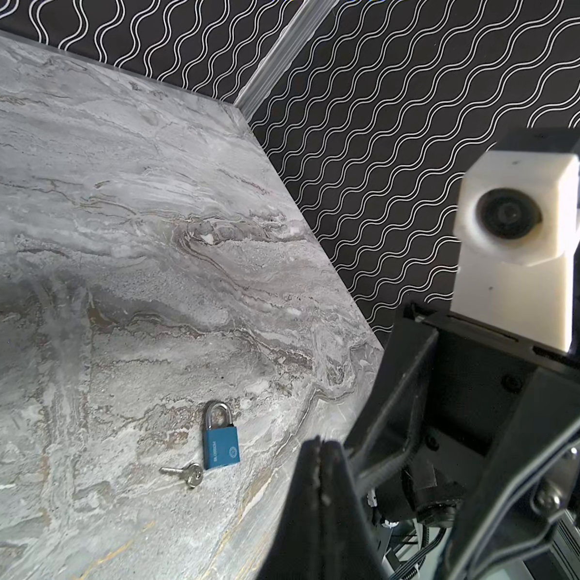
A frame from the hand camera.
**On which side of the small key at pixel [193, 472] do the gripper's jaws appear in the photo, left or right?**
right

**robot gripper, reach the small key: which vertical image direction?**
down

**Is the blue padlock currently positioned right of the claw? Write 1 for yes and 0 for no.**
0

